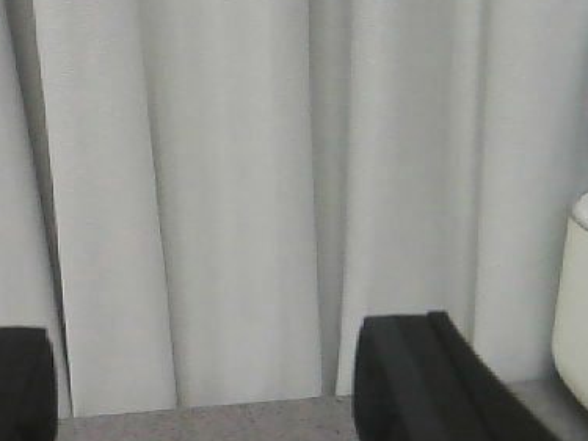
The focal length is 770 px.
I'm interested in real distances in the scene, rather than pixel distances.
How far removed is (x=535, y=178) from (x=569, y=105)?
0.07 meters

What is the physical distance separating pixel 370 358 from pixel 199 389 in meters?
0.63

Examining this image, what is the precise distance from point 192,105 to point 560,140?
0.30 metres

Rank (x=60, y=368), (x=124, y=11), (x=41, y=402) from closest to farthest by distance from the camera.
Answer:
(x=41, y=402) < (x=124, y=11) < (x=60, y=368)

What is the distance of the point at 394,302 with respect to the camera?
27.48 inches

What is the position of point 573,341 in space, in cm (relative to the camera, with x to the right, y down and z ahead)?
(22.4, 9.7, 67.0)

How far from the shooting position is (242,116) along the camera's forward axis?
2.047 ft

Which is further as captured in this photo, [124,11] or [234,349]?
[234,349]

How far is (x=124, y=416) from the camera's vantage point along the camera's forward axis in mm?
683

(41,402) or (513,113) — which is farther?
(513,113)

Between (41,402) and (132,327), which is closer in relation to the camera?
(41,402)

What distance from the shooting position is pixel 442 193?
2.273 ft

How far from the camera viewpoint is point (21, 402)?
0.09 meters

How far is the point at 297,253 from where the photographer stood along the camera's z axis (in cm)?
67.1

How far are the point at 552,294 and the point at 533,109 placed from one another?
0.17 meters

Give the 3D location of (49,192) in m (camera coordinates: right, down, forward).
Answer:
(-0.199, -0.022, 0.615)

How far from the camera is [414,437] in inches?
3.44

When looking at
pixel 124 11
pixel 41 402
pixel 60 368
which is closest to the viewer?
pixel 41 402

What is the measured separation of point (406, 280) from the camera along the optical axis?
2.286ft

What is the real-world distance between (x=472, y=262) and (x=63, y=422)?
386 millimetres

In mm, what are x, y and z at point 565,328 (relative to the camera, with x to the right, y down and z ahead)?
(222, 88, 681)

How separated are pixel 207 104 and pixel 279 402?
27.4cm

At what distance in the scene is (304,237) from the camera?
671 millimetres
